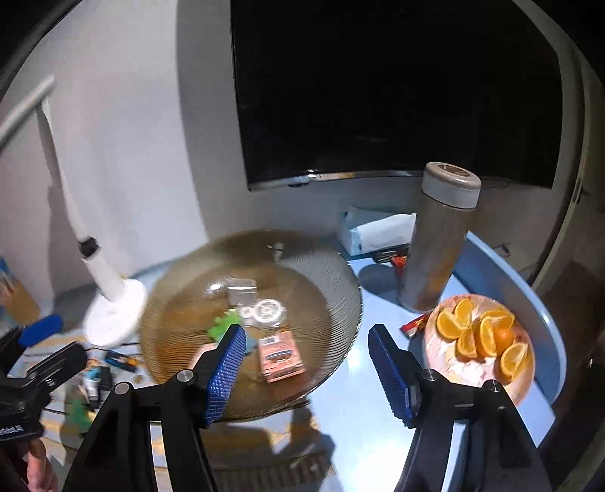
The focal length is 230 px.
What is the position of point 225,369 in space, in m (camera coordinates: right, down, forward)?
(-0.032, 0.041, 0.084)

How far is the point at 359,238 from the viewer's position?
0.375 metres

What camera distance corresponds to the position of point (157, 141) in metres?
0.265

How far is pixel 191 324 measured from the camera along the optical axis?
293mm

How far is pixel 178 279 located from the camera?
12.02 inches

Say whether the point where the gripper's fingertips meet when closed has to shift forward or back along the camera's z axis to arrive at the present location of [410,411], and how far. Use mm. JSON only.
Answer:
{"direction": "back", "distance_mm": 69}

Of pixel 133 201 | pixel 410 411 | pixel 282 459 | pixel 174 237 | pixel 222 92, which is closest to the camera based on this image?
pixel 410 411

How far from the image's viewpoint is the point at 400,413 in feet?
0.214

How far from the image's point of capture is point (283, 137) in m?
0.230

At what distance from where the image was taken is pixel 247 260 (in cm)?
35.6

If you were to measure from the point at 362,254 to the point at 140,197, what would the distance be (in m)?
0.398

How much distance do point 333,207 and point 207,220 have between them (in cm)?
22.7

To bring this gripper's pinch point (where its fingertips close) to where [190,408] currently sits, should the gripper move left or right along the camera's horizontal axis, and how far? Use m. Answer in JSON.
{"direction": "left", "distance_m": 0.037}

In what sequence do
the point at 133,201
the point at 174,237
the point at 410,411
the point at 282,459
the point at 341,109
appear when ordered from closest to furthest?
the point at 410,411 < the point at 282,459 < the point at 341,109 < the point at 133,201 < the point at 174,237

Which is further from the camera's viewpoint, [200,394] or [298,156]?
[298,156]

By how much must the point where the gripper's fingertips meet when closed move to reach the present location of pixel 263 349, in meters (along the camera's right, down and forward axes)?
(-0.048, 0.056, 0.122)

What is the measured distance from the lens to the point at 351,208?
0.412m

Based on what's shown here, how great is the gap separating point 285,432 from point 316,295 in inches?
7.59

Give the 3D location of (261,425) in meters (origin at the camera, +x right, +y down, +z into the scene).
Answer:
(-0.047, 0.168, 0.205)

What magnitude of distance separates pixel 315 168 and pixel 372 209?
193 mm

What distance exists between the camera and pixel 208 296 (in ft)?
1.095

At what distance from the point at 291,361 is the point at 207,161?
1.013 feet

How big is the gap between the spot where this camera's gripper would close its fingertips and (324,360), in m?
0.139

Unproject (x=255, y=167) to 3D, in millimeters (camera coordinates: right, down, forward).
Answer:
(-57, -115, 245)

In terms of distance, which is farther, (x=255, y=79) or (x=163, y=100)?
(x=163, y=100)

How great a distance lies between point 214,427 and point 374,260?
0.354m

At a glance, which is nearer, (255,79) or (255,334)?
(255,79)
